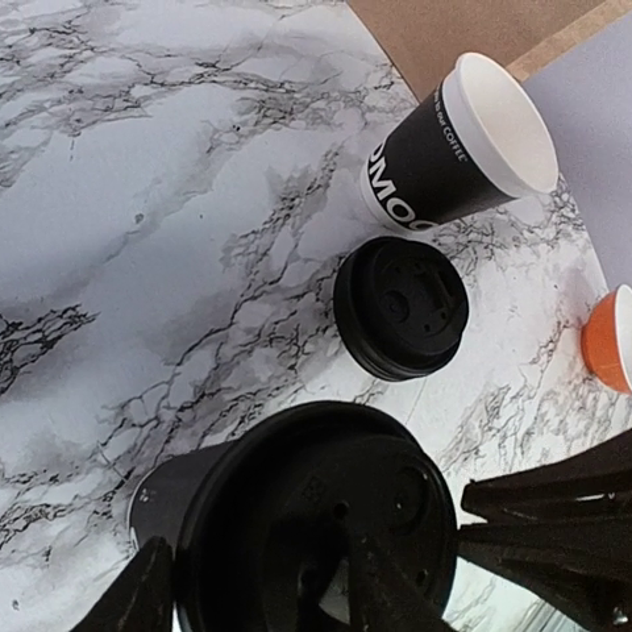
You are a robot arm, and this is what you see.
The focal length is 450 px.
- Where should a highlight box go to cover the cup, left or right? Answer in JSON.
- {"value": "right"}
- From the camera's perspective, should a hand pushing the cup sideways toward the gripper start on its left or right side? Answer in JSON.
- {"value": "right"}
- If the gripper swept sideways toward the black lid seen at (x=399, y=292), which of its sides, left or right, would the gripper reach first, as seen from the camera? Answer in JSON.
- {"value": "left"}
